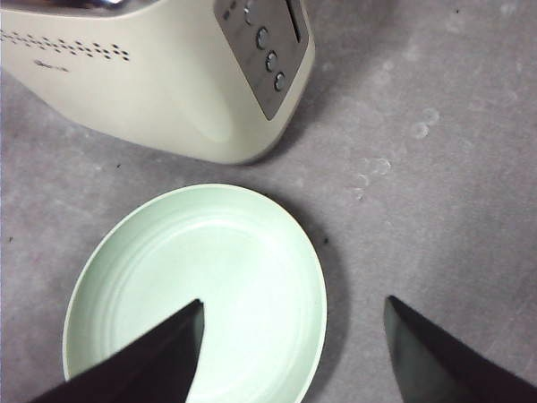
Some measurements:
- Looking through the wrist camera, on which side of the gripper would you find the toaster: left or right?
[A] left
[B] right
- [A] left
- If the gripper moves left in the camera's view, relative to the toaster is it heading away from it or toward it?
[A] toward it
[B] away from it
- [A] toward it
